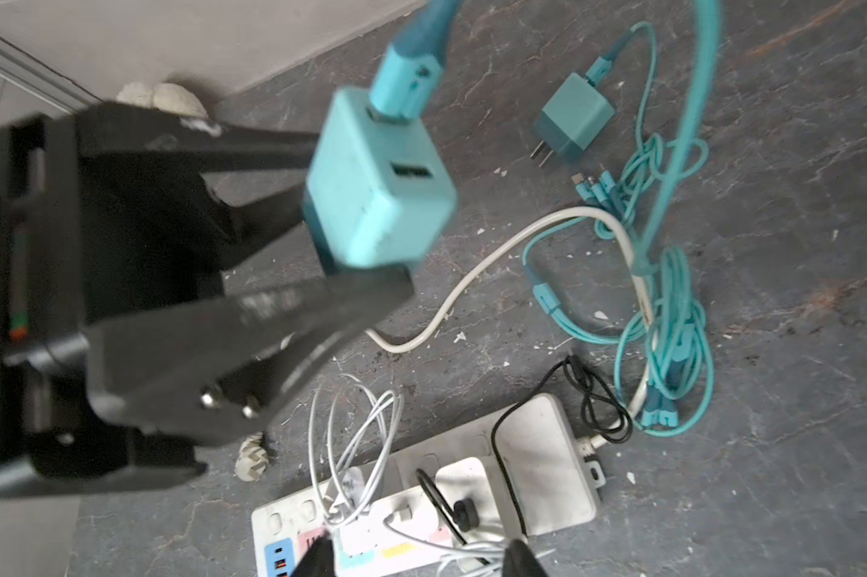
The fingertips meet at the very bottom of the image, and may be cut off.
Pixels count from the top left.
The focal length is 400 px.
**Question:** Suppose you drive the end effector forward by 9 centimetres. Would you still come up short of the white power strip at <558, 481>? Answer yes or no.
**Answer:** yes

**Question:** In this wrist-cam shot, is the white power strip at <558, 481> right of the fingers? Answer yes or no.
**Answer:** yes

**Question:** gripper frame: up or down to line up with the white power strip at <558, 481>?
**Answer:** down

